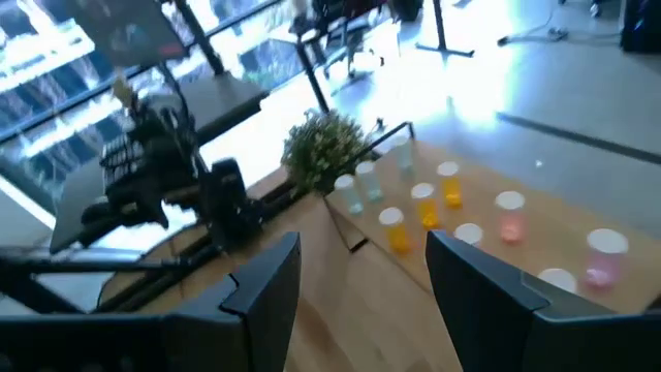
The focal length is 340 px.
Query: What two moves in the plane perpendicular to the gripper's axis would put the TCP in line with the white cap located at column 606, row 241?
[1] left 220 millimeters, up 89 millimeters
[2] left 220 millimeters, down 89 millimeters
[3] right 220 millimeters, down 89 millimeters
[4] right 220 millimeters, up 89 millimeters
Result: 3
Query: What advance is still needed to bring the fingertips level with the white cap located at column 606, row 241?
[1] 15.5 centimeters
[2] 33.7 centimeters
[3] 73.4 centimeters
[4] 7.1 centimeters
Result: 1
